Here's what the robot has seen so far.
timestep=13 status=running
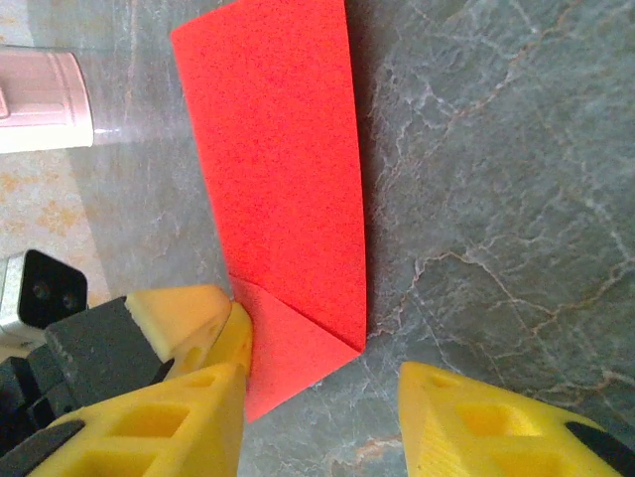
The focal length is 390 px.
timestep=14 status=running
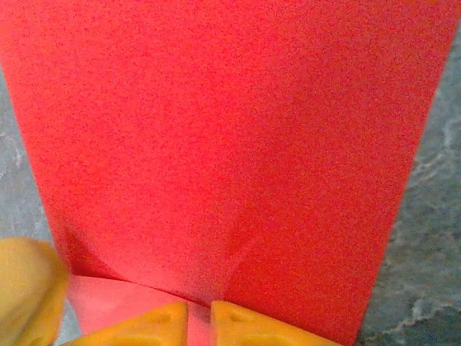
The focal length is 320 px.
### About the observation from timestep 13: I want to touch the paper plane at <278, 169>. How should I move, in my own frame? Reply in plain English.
Seen from the gripper's frame, the fingertips reach the paper plane at <278, 169> by moving 1.5 centimetres left, 3.5 centimetres up and 5.8 centimetres forward.

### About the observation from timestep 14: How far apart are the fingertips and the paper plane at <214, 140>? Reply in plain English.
Distance from the fingertips to the paper plane at <214, 140>: 5.2 centimetres.

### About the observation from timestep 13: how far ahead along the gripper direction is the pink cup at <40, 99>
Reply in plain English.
For the fingertips to be even with the pink cup at <40, 99>, the arm must advance 29.2 centimetres.

